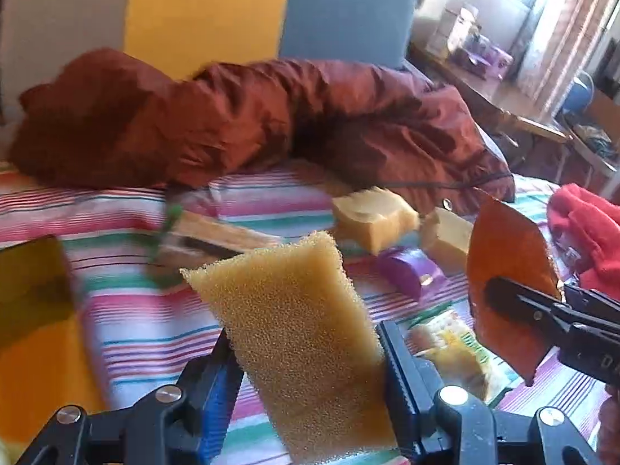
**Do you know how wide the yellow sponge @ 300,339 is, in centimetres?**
4.1 centimetres

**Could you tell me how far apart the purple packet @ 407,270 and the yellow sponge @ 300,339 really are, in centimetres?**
22.7 centimetres

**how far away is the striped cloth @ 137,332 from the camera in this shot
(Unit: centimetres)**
22.5 centimetres

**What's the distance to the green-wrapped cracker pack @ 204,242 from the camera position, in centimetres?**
26.8 centimetres

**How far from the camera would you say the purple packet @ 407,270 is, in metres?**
0.308 metres

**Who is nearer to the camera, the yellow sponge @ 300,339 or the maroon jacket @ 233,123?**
The yellow sponge

